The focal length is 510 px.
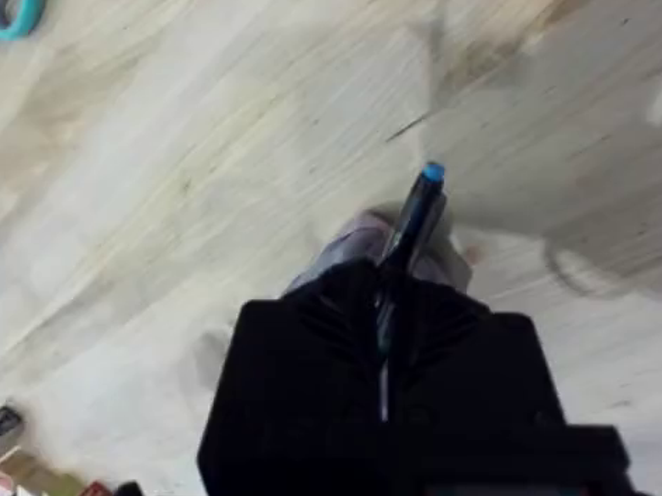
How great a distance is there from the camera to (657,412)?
11.73 inches

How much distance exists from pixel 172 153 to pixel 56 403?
0.384m

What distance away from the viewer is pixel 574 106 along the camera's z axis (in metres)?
0.244

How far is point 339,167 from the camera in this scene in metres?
0.318

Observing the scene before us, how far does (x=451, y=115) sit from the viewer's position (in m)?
0.273

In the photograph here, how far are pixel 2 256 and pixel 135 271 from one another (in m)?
0.165

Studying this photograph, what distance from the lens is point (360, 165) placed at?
31.1 centimetres

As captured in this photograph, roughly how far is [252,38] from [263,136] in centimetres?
5.9

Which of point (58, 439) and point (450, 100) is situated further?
point (58, 439)

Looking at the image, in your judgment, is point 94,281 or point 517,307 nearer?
point 517,307

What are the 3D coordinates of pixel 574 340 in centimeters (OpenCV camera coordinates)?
(14.8, 5.7, 30.1)

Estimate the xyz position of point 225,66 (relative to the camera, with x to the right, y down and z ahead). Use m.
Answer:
(-0.064, -0.111, 0.322)

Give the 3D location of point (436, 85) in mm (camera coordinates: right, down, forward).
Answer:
(56, -87, 270)

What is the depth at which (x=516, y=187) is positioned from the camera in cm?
27.5

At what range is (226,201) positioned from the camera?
36.9 cm

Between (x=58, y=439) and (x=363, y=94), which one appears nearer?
(x=363, y=94)

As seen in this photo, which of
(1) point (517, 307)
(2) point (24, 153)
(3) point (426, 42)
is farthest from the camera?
(2) point (24, 153)

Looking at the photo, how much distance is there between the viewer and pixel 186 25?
32.1cm

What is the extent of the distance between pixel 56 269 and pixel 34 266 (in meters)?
0.029

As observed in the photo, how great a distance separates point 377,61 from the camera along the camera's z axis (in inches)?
10.97

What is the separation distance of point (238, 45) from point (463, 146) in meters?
0.147

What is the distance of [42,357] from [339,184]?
422 millimetres

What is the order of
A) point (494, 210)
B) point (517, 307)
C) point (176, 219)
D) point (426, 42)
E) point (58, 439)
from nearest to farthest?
point (426, 42) → point (494, 210) → point (517, 307) → point (176, 219) → point (58, 439)
